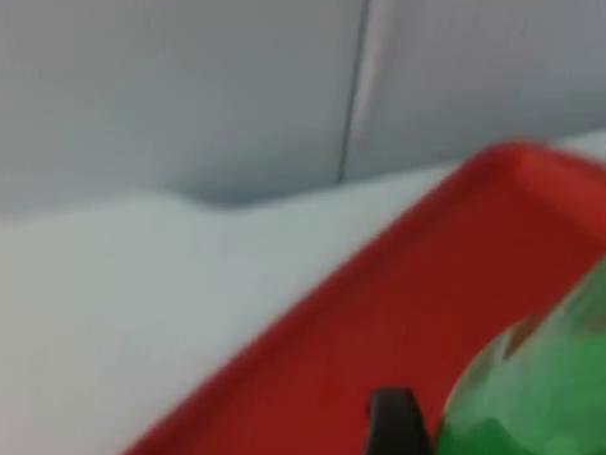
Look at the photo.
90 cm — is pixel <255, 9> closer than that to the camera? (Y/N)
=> Y
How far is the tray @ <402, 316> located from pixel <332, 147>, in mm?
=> 126
